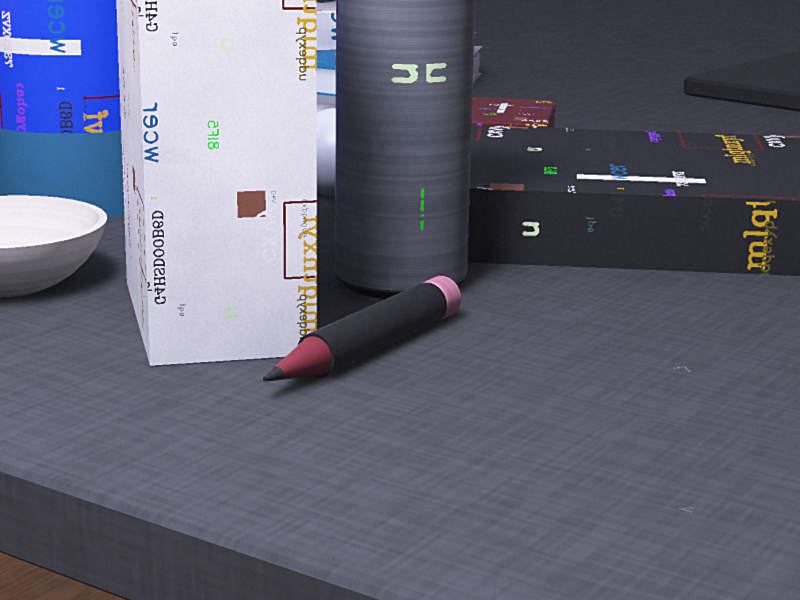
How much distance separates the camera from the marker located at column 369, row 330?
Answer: Approximately 54.3 centimetres
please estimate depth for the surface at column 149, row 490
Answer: Approximately 44.3 centimetres
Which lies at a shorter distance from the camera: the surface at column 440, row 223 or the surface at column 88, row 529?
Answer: The surface at column 88, row 529
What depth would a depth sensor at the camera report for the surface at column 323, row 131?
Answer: Approximately 75.1 centimetres
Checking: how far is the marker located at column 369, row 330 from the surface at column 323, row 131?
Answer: Approximately 22.8 centimetres
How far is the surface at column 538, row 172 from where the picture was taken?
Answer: Approximately 69.0 centimetres
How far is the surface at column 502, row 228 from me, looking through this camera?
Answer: Approximately 66.2 centimetres
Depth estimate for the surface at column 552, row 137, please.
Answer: Approximately 76.2 centimetres
